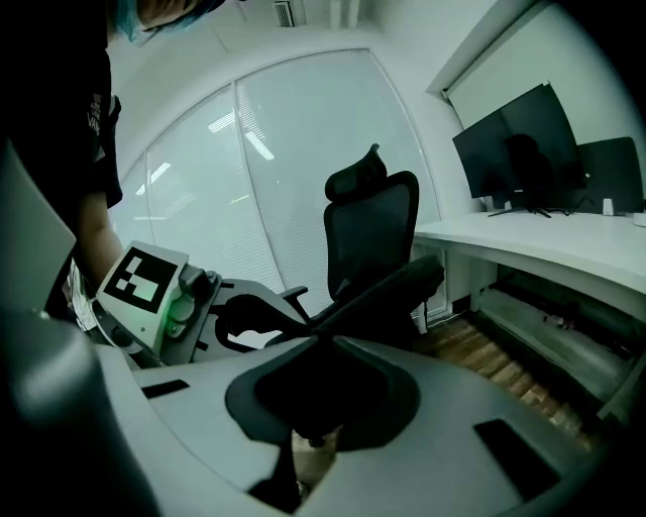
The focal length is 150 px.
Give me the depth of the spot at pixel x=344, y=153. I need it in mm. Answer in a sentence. Looking through the camera, the spot at pixel x=344, y=153 is about 880 millimeters away.
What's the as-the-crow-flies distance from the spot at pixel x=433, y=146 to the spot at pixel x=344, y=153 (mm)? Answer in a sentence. A straight line from the spot at pixel x=433, y=146 to the spot at pixel x=344, y=153 would be 676 millimeters long.
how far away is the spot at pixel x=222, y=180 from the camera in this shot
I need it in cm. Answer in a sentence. The spot at pixel x=222, y=180 has a depth from the camera of 91.2 centimeters.
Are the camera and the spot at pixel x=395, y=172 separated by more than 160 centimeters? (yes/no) No
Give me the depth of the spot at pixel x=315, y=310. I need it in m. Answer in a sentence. Measured from the camera, the spot at pixel x=315, y=310 is 1.058 meters away.
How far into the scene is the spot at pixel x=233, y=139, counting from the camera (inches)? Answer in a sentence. The z-distance from the camera to the spot at pixel x=233, y=139 is 33.8 inches.
